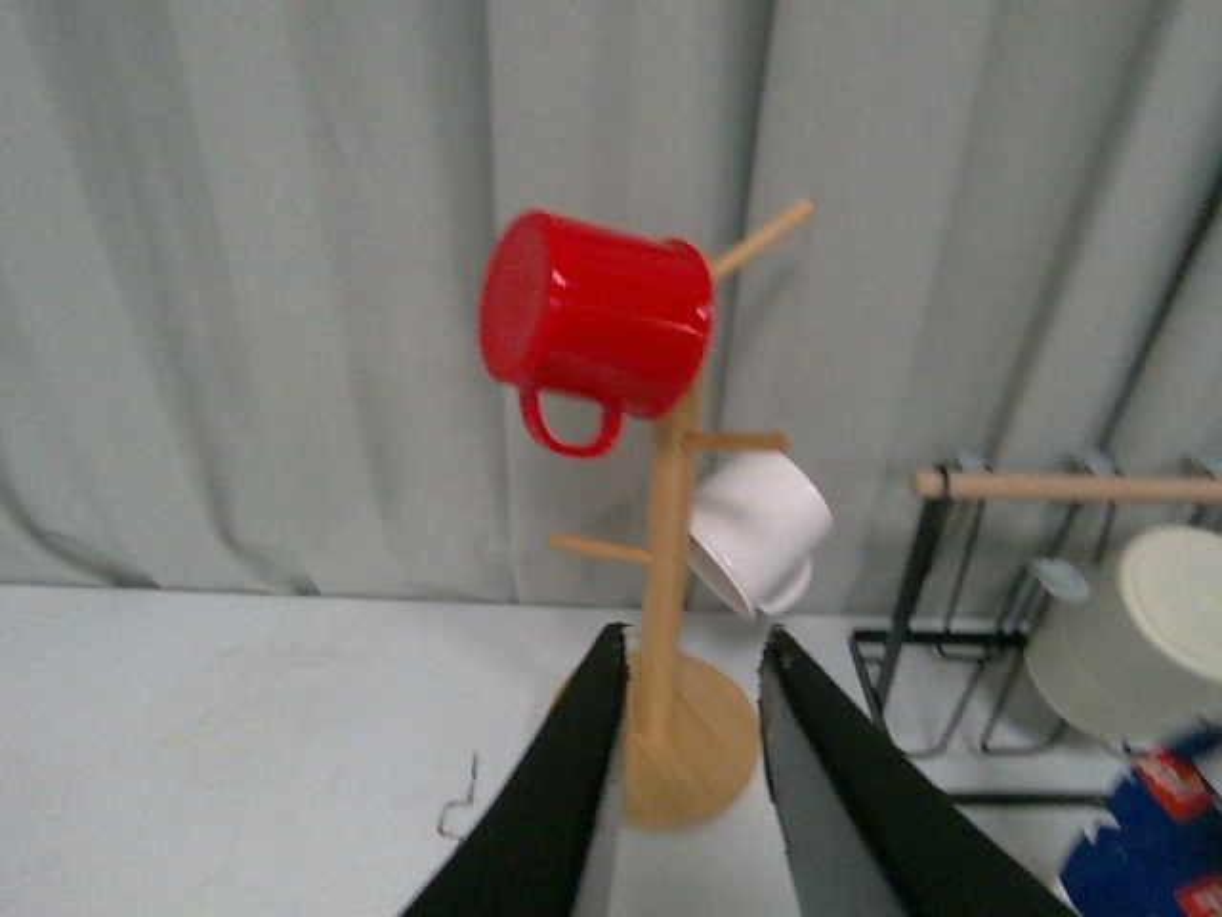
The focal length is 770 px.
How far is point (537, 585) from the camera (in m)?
0.536
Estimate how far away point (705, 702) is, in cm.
46.8
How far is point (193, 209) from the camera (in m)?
0.385
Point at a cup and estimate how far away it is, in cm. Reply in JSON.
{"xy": [596, 314], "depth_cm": 26.7}
